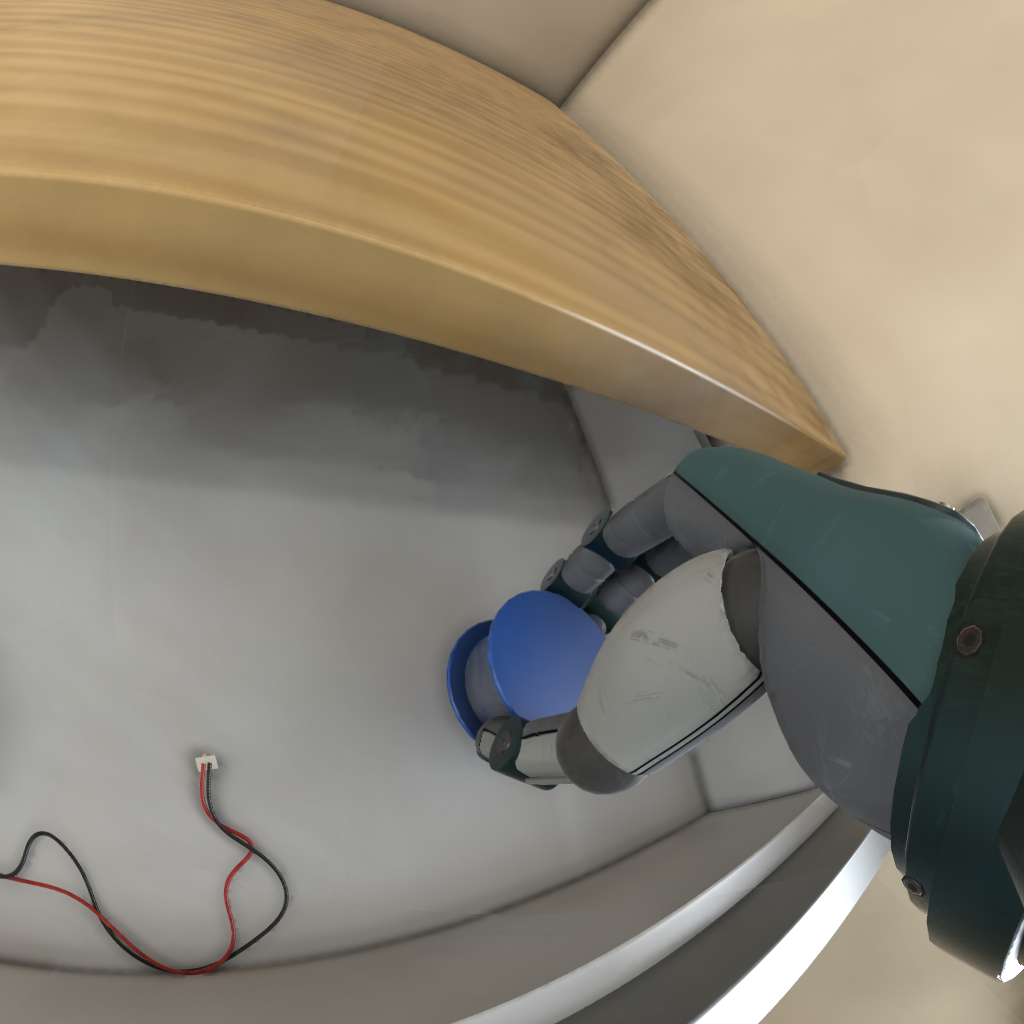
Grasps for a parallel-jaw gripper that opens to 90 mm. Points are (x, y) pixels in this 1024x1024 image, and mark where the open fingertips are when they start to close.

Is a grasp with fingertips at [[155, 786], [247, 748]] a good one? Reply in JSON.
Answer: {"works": true}

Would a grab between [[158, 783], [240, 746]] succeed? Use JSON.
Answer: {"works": true}

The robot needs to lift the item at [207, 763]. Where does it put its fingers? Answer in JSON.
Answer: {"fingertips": [[177, 800], [244, 792]]}

